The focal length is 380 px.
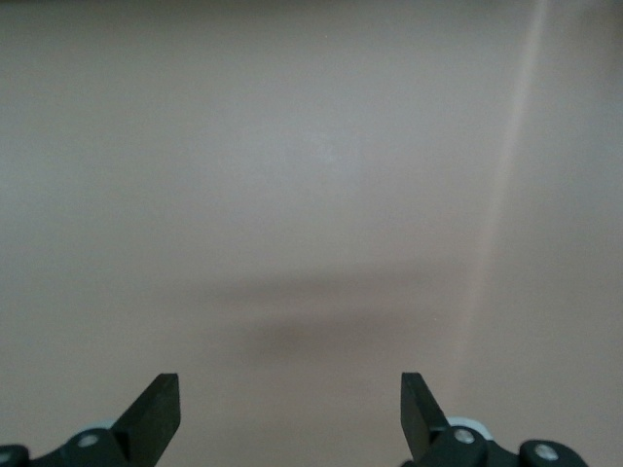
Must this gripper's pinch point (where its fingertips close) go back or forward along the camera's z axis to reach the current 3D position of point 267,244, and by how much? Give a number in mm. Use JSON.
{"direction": "forward", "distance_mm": 404}

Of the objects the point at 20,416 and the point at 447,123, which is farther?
the point at 20,416

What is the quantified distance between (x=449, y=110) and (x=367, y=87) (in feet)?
0.409

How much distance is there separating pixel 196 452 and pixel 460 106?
673 mm

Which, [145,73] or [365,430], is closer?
[145,73]

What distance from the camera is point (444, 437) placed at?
0.350 ft

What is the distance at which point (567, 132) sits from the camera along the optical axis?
552mm

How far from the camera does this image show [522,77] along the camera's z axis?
1.788 feet

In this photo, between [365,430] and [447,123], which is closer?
[447,123]

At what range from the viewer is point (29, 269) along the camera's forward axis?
573 millimetres

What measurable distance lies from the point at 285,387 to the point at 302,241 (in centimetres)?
23.1

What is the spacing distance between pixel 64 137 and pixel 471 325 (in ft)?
2.215

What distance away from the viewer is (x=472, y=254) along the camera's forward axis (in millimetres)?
568

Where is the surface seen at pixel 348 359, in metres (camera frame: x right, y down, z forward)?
(0.052, 0.189, 0.583)

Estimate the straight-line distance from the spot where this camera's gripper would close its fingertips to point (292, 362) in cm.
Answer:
44.1

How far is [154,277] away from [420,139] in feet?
1.476

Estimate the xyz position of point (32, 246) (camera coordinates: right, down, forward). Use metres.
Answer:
(-0.430, 0.014, 0.570)

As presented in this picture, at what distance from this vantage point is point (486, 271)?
1.872 ft

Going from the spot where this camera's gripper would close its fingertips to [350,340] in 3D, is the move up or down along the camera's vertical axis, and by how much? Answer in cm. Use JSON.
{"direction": "down", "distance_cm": 9.5}

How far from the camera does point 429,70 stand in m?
0.545

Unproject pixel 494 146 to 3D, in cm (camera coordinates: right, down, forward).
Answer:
(26.5, -13.5, 55.4)

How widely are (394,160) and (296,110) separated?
161 mm

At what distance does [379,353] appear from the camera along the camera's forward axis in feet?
1.911

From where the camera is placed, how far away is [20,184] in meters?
0.561

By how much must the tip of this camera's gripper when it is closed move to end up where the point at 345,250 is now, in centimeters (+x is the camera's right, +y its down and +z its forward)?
(5.6, -4.3, 40.4)
